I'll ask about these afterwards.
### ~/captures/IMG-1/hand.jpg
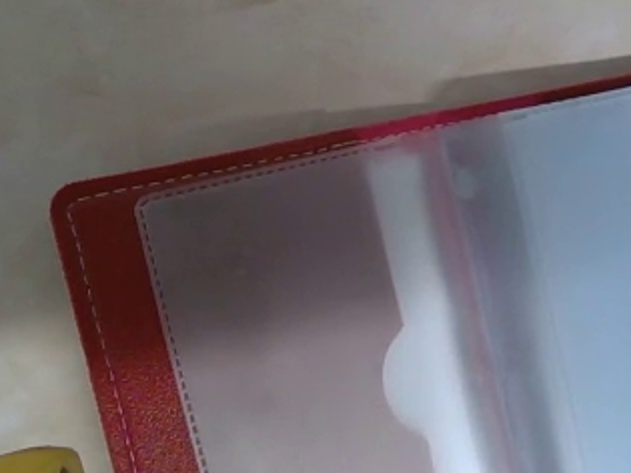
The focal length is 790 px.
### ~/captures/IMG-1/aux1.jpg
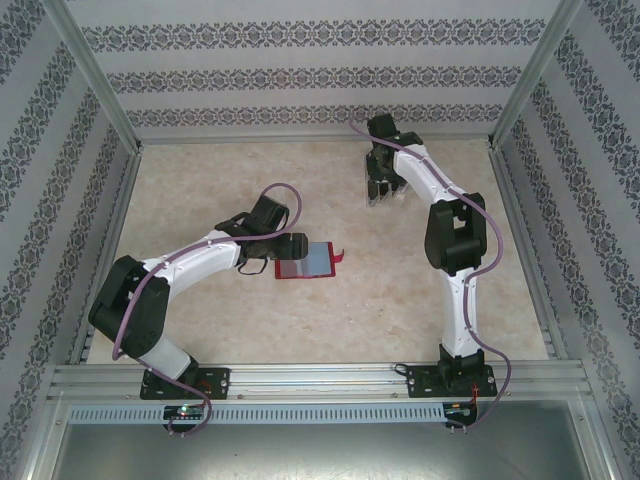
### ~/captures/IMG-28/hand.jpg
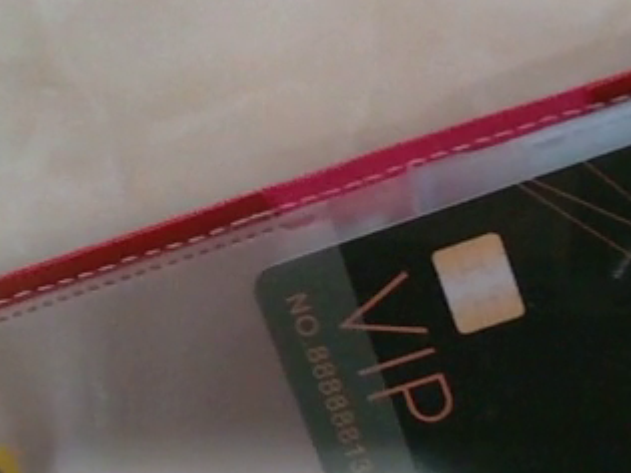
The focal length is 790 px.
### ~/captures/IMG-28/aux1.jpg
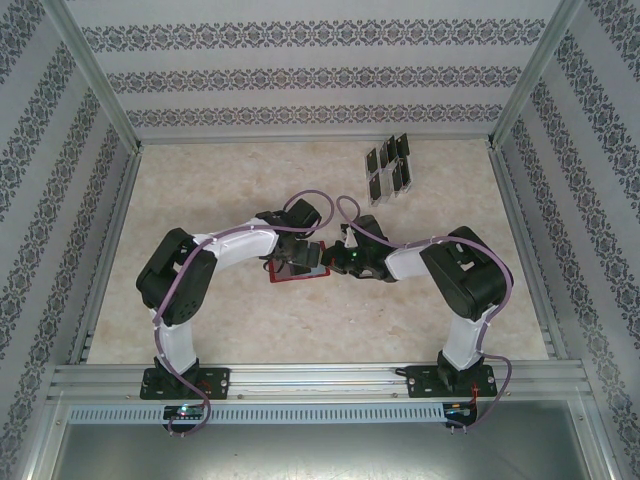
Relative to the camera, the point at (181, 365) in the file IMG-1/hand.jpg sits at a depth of 14.8 cm.
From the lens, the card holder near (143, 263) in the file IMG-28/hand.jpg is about 11.1 cm away.
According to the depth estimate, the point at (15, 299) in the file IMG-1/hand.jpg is 15.4 cm from the camera.
